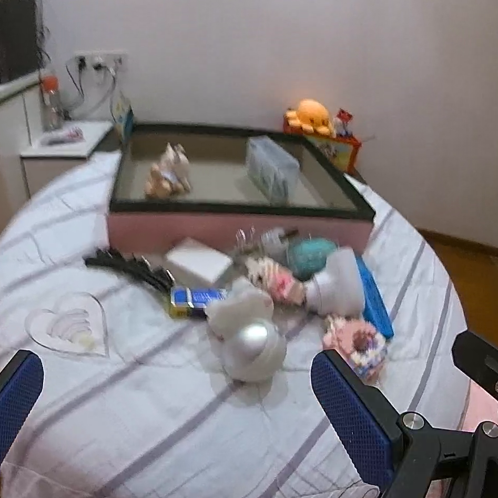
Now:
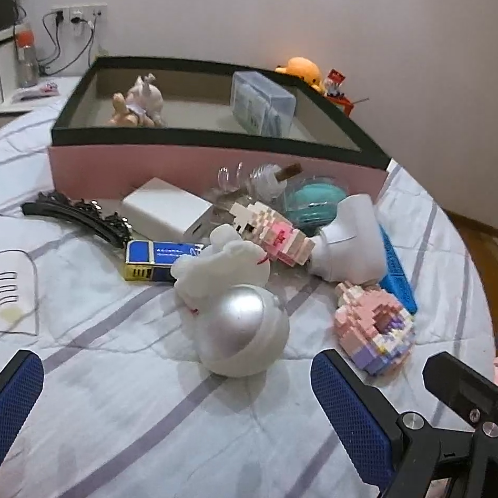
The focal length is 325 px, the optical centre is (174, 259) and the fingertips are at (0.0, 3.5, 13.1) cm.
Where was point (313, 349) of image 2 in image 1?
[307, 364]
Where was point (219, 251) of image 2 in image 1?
[238, 296]
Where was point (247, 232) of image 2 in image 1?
[258, 281]
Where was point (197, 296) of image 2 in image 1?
[222, 327]
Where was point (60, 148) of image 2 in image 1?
[115, 215]
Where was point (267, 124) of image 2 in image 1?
[276, 186]
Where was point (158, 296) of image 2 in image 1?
[195, 328]
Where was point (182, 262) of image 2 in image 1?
[212, 304]
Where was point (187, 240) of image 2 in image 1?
[215, 287]
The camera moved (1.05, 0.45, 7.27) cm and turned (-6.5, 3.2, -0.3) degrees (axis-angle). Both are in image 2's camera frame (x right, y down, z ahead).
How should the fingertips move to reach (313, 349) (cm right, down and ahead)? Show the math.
Same point in image 1: (307, 364)
Lens distortion: too large to triangulate
Estimated depth: about 16.5 cm
Right of the camera: about 7.8 cm
Down from the camera: about 5.1 cm
Offset = (right, down, depth) - fingertips = (7.8, 5.1, 16.5) - (0.0, 3.5, 13.1) = (7.8, 1.6, 3.4) cm
Between the fingers? no
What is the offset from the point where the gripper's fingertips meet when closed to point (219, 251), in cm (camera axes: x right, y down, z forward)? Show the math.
Same point in image 1: (238, 296)
Lens distortion: small
Corrected for the turn = (238, 296) rotated by (6.5, -3.2, 0.3) degrees = (219, 259)
Parallax in y = 259 - 251 = 8 px, too small to triangulate
Estimated depth: about 16.1 cm
Right of the camera = (x - centre x) * depth / focal length = (219 - 174) * 16.1 / 325 = 2.2 cm
Down from the camera = (y - centre y) * depth / focal length = (251 - 259) * 16.1 / 325 = -0.4 cm
Offset = (right, down, depth) - fingertips = (2.2, -0.4, 16.1) - (0.0, 3.5, 13.1) = (2.2, -3.9, 3.0) cm
Between the fingers? no
